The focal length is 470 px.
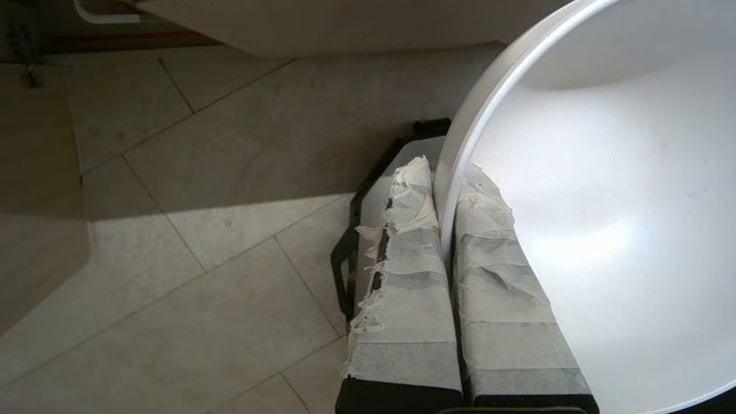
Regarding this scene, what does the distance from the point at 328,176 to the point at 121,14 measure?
0.53m

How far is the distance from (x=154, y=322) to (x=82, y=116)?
497mm

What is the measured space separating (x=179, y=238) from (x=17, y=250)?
34.2 centimetres

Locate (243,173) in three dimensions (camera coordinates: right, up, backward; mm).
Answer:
(-284, 77, -1102)

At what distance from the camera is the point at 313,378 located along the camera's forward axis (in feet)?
4.22

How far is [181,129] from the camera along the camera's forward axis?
1059 millimetres

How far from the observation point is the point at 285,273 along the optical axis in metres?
1.18

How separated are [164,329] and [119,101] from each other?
543 mm

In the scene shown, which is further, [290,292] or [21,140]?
[290,292]

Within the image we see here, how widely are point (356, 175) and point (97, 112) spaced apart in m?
0.56

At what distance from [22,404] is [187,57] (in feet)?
3.03

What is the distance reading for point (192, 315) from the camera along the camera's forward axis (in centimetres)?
117.5

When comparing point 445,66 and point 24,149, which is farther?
point 445,66

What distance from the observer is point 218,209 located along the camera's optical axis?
3.656 ft

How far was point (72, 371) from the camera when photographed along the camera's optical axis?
3.853 feet

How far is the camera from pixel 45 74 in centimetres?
90.7

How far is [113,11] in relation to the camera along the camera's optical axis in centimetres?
71.5

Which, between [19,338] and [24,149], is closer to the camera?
[24,149]

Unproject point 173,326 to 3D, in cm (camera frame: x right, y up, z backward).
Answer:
(-47.2, -29.2, -117.7)

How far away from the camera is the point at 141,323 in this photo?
1.16 metres

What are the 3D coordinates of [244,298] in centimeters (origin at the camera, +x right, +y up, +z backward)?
(-30.1, -22.5, -118.3)
